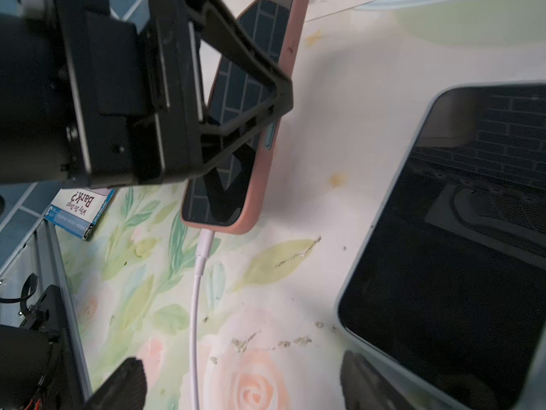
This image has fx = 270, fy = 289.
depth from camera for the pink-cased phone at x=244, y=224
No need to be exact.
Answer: Approximately 0.15 m.
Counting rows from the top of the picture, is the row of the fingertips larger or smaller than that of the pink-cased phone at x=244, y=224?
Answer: Larger.
